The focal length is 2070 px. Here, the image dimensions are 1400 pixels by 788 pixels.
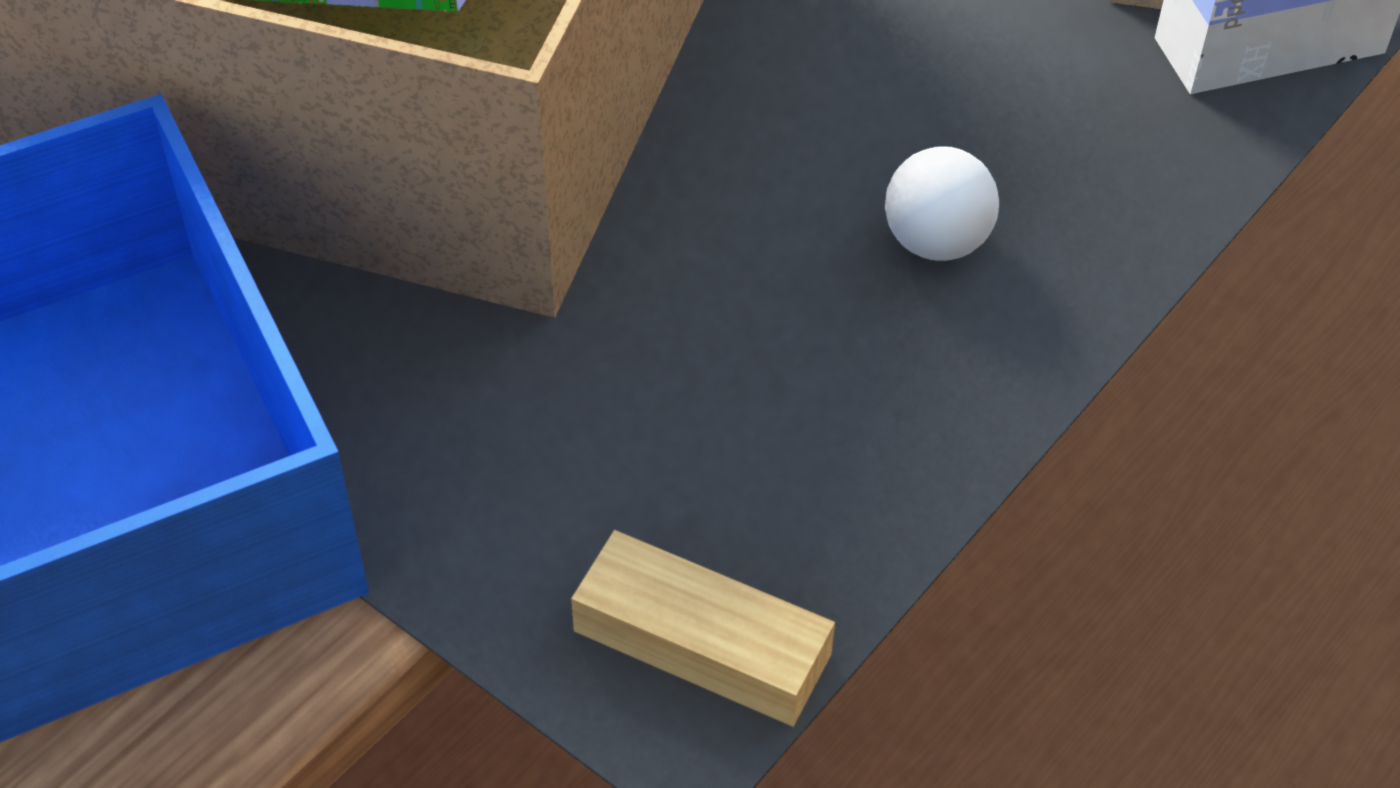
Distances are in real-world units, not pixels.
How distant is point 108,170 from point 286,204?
6.6 centimetres

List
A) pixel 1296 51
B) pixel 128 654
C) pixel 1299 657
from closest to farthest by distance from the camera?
pixel 128 654, pixel 1296 51, pixel 1299 657

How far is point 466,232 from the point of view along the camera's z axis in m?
0.751

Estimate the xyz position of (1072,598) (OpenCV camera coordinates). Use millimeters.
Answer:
(260, 143, 1445)

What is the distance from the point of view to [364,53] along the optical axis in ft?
2.278

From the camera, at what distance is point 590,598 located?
2.213ft

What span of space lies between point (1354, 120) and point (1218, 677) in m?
0.573

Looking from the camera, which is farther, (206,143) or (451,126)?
(206,143)

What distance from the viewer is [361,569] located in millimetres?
687

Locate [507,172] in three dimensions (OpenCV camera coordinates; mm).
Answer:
(-67, -77, 719)

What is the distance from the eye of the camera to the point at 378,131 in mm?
723

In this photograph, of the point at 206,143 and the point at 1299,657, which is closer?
the point at 206,143

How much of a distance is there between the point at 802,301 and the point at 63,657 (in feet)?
0.974

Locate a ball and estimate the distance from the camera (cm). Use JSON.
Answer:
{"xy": [942, 203], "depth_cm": 76.1}

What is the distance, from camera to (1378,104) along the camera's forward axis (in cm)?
175.0

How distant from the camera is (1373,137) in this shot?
172.6 cm

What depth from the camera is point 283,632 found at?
69.2 centimetres

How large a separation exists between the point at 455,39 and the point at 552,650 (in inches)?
11.72
